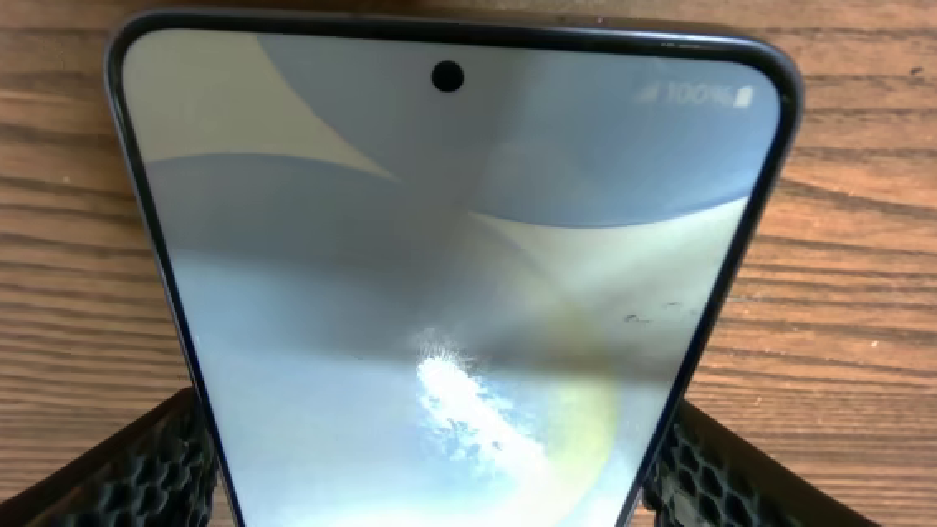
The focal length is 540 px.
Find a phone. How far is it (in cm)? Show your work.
Location: (451, 198)
Opposite edges: (160, 265), (729, 282)
Size in pixels = sqrt((729 - 160)^2 + (282 - 265)^2) = 569 px
Actual size: about 8.0 cm
Depth = focal length * actual size / size in pixels = 540 * 8.0 / 569 = 7.6 cm
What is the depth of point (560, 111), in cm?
6.4
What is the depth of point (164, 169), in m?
0.068
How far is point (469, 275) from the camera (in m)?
0.075
